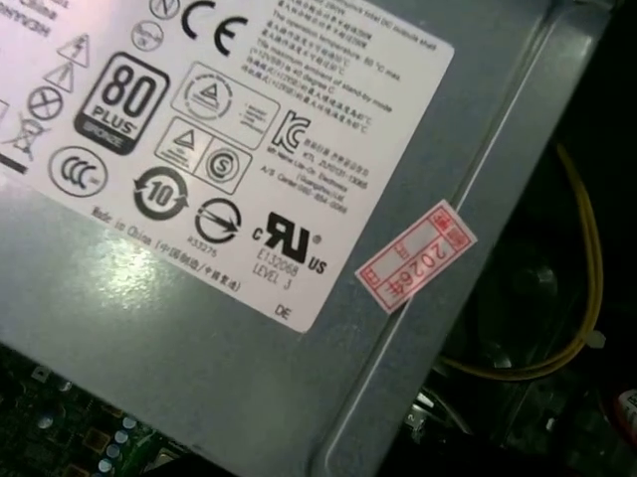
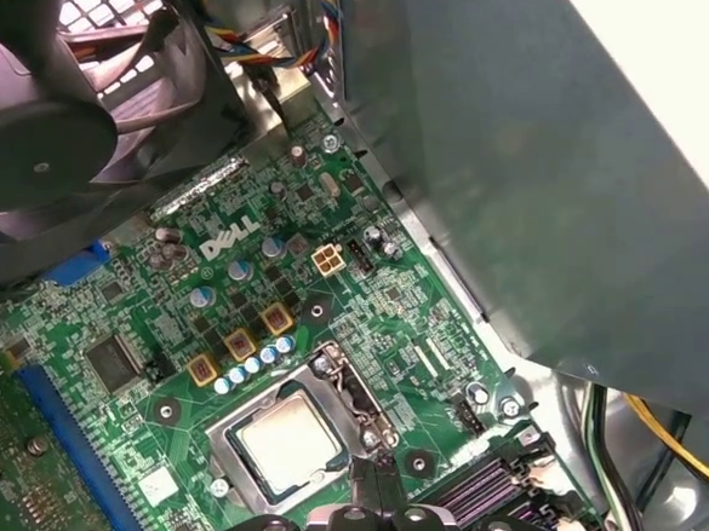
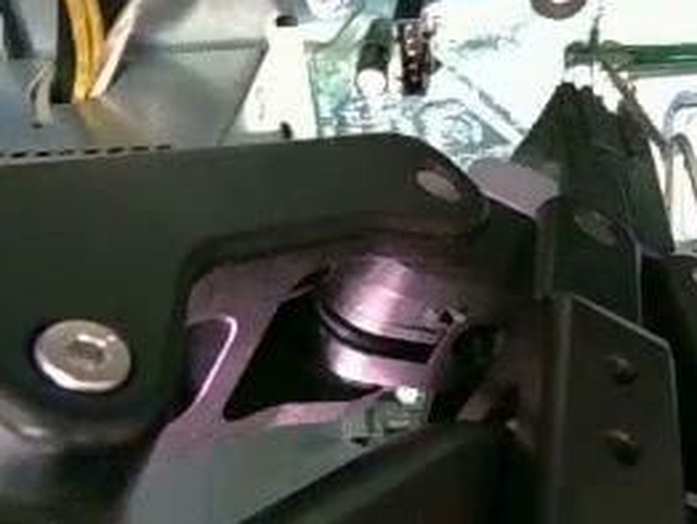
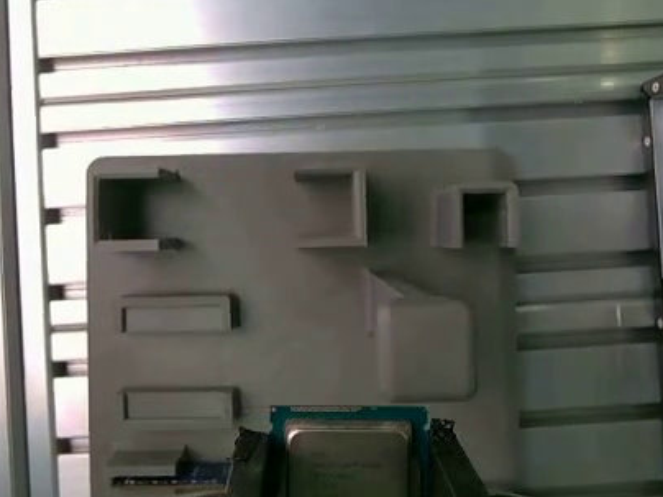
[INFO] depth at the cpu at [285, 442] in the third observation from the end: 0.189 meters.
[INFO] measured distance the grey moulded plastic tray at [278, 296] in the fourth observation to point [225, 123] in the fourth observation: 0.094 meters.
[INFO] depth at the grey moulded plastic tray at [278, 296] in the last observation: 0.333 meters.
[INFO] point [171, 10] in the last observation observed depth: 0.332 meters.
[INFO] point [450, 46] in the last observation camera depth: 0.337 meters.
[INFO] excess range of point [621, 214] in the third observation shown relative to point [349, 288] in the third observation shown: 0.021 meters.
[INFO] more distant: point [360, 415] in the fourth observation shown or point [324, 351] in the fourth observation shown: Point [324, 351] in the fourth observation shown.
